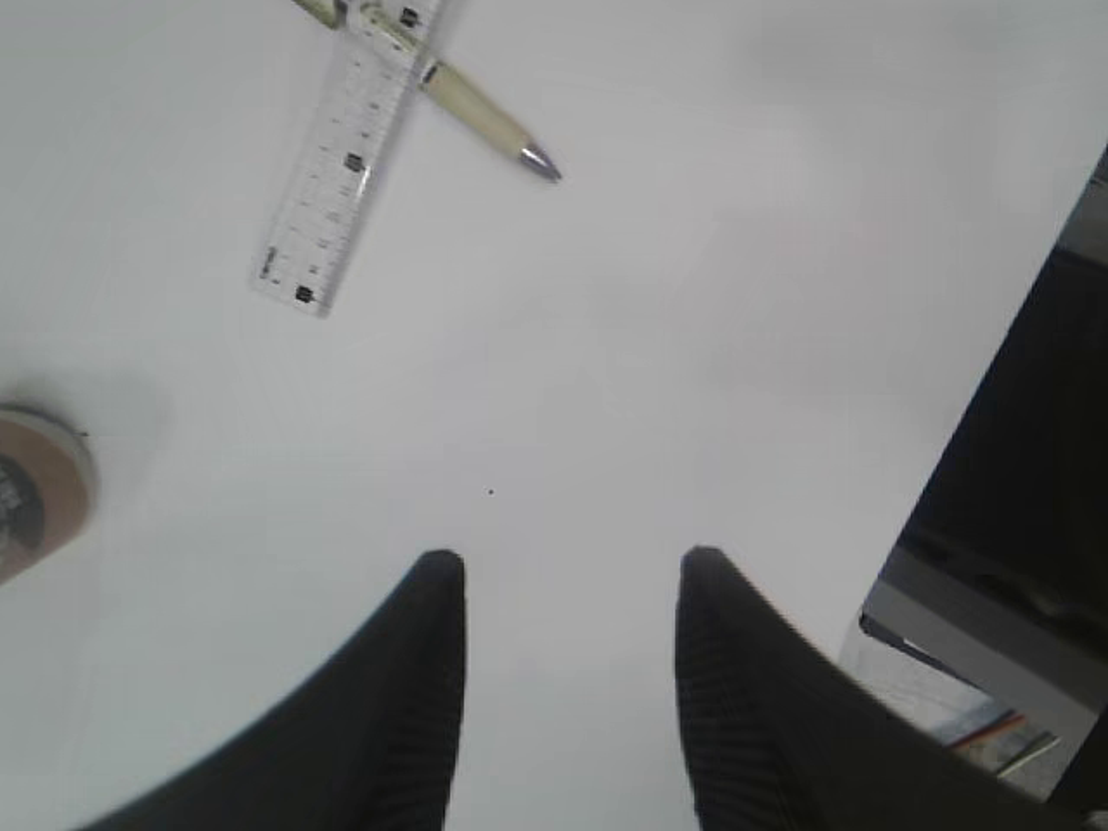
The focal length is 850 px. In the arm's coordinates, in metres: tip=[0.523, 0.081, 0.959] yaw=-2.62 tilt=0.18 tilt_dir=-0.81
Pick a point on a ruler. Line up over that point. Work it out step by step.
Ruler: at (371, 77)
Spot straight below the gripper: (588, 374)
Offset right in the image ≈ -0.074 m
Offset up in the image ≈ 0.100 m
Image right, in the arm's axes = (cos(yaw), sin(yaw)) = (cos(-2.62), sin(-2.62)) = (-0.867, -0.498)
Image up, in the arm's axes = (-sin(yaw), cos(yaw)) = (0.498, -0.867)
Move = offset right × image right + offset up × image up = -0.074 × (-0.867, -0.498) + 0.100 × (0.498, -0.867) = (0.114, -0.050) m
New position = tip + move = (0.523, 0.081) + (0.114, -0.050) = (0.637, 0.031) m
Distance to move = √(0.114² + (-0.050)²) = 0.124 m
Already lined up (within 0.02 m)? 0.124 ≥ 0.02, so no
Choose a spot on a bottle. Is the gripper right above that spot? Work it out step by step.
Bottle: at (47, 483)
Spot straight below the gripper: (588, 374)
Offset right in the image ≈ -0.178 m
Offset up in the image ≈ -0.033 m
Image right, in the arm's axes = (cos(yaw), sin(yaw)) = (cos(-2.62), sin(-2.62)) = (-0.867, -0.498)
Image up, in the arm's axes = (-sin(yaw), cos(yaw)) = (0.498, -0.867)
Move = offset right × image right + offset up × image up = -0.178 × (-0.867, -0.498) + (-0.033) × (0.498, -0.867) = (0.138, 0.117) m
New position = tip + move = (0.523, 0.081) + (0.138, 0.117) = (0.661, 0.198) m
Distance to move = √(0.138² + 0.117²) = 0.181 m
Lined up (within 0.02 m)? 0.181 ≥ 0.02, so no
